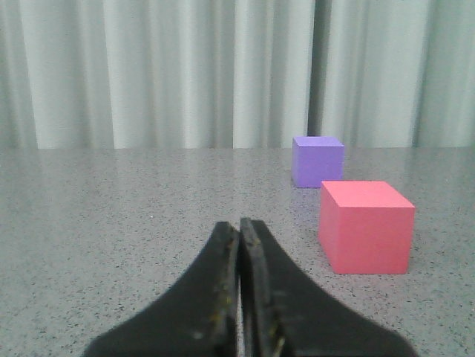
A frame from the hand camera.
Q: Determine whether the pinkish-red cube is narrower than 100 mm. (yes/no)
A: Yes.
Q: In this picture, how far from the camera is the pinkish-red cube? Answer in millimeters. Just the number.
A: 290
